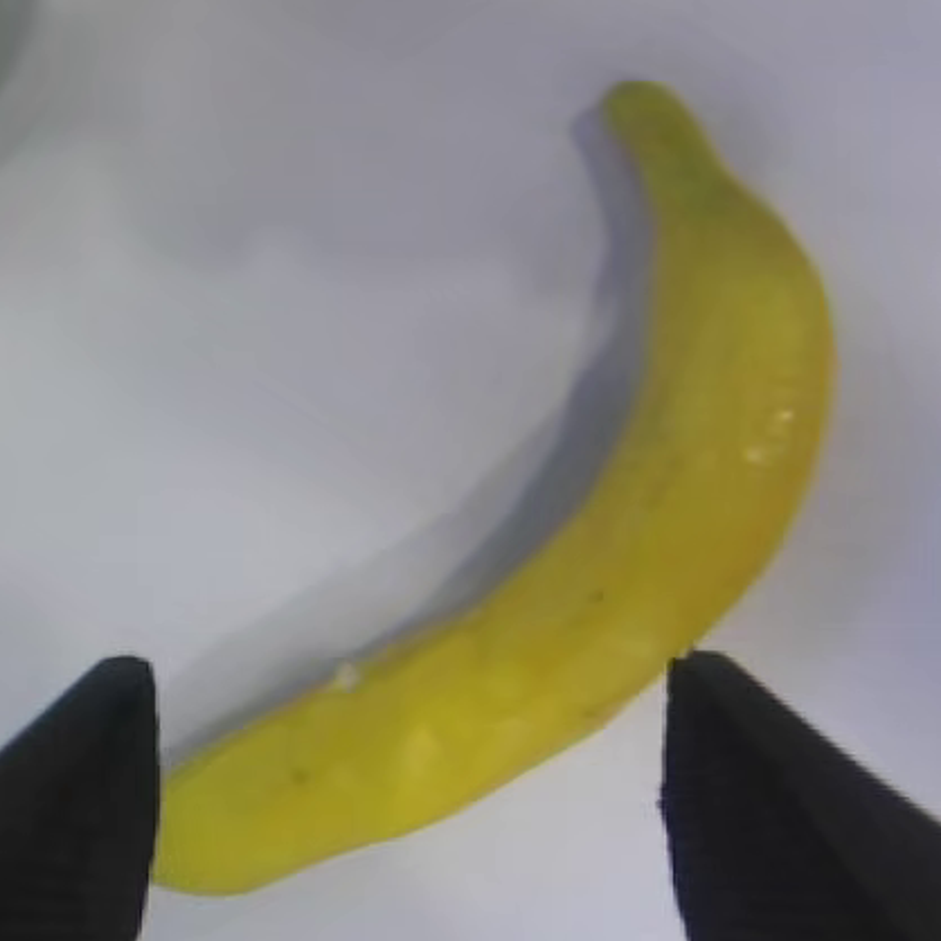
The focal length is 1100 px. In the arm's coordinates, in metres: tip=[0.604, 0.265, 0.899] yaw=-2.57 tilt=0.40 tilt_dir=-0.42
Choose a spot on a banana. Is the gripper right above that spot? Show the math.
Banana: pixel (460, 708)
Spot straight below the gripper: (513, 584)
Error right in the picture ≈ -0.009 m
Error up in the picture ≈ -0.023 m
Picture right, in the arm's axes = (cos(yaw), sin(yaw)) = (cos(-2.57), sin(-2.57)) = (-0.841, -0.541)
Picture up, in the arm's axes = (-sin(yaw), cos(yaw)) = (0.541, -0.841)
Move = error right × picture right + error up × picture up = -0.009 × (-0.841, -0.541) + (-0.023) × (0.541, -0.841) = (-0.005, 0.024) m
Goal = tip + move = (0.604, 0.265) + (-0.005, 0.024) = (0.599, 0.289) m
Distance to move = √((-0.005)² + 0.024²) = 0.025 m
Lined up (within 0.02 m)? 0.025 ≥ 0.02, so no
